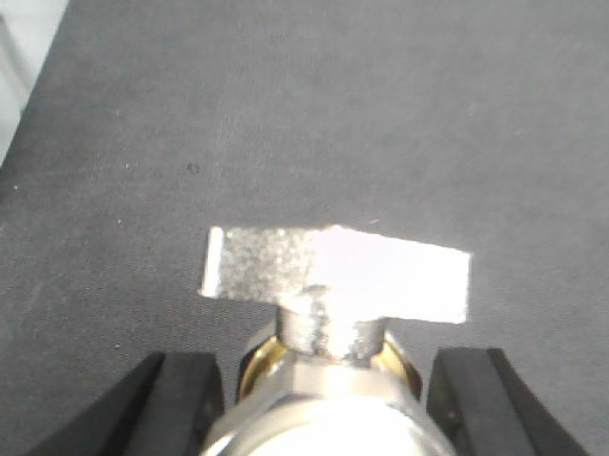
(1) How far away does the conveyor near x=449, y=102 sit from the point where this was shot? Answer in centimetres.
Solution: 44.0
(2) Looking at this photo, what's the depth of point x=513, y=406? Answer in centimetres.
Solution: 9.3
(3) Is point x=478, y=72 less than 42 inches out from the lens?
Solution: yes
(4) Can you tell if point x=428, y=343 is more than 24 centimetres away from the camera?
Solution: yes
